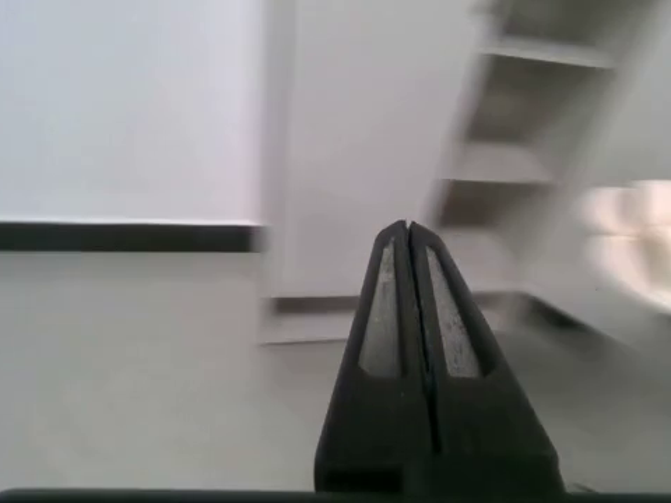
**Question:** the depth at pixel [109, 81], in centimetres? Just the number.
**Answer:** 66.1

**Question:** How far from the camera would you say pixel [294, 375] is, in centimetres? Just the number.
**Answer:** 73.8

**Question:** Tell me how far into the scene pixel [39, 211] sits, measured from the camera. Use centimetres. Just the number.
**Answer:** 77.9

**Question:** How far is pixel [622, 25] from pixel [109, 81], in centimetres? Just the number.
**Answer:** 66.8

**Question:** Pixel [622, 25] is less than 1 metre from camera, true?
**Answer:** yes

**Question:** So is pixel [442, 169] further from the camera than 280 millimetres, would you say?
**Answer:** yes

